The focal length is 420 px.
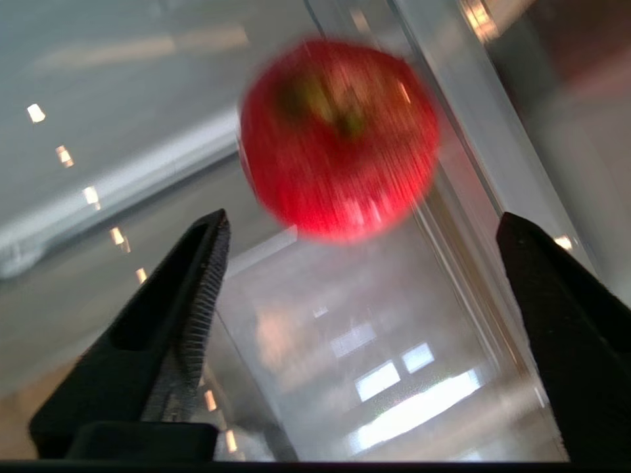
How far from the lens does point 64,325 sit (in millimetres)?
266

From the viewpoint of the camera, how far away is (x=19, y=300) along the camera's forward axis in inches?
10.45

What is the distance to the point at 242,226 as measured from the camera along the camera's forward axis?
0.262 meters

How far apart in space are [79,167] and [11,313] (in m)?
0.119

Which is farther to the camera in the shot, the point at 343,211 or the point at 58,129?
the point at 58,129

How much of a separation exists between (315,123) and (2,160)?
17.0 centimetres

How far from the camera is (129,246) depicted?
0.266 m

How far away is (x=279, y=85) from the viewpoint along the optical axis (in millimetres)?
141

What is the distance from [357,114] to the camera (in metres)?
0.140

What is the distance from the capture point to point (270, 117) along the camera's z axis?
143 millimetres

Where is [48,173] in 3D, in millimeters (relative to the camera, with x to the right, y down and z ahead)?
(-133, -31, 214)

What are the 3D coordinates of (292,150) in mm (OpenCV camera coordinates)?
(-8, -29, 142)

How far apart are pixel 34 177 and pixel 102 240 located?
0.061 m

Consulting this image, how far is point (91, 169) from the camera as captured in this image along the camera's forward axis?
0.711 ft

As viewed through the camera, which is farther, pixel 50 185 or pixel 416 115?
pixel 50 185

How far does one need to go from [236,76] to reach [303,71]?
86 millimetres

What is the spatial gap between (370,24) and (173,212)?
0.158m

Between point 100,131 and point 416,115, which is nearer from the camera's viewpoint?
point 416,115

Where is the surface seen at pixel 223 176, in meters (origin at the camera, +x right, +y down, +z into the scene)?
(-0.058, -0.037, 0.266)

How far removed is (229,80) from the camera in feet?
0.699
